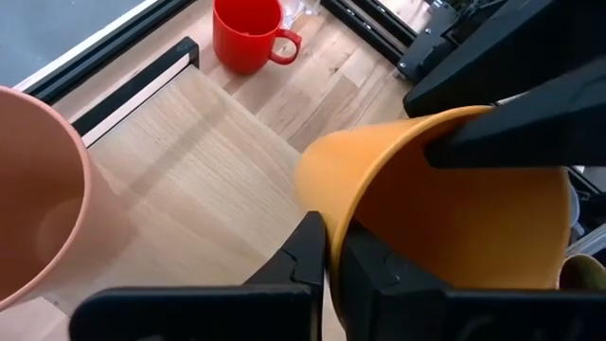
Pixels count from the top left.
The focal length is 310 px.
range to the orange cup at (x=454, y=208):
137 mm
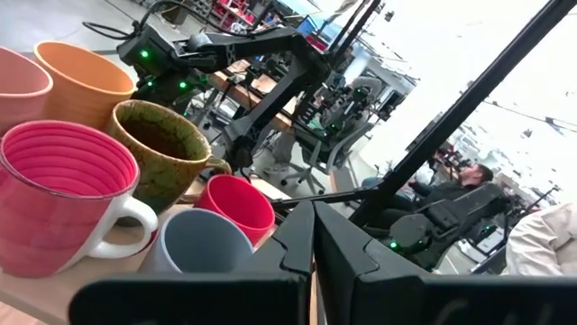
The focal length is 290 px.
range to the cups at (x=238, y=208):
367 mm
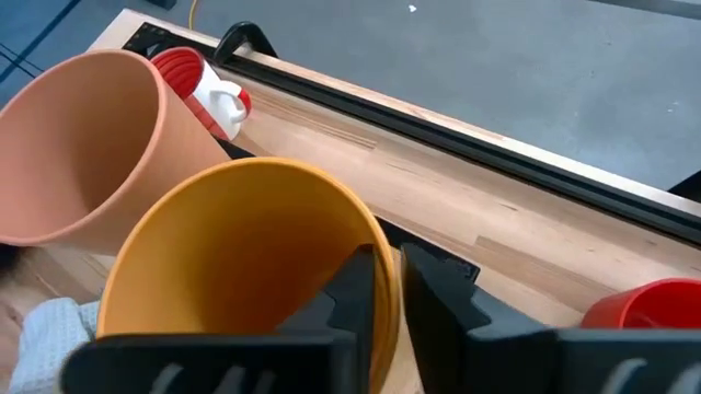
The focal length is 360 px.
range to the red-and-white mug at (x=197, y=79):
408 mm
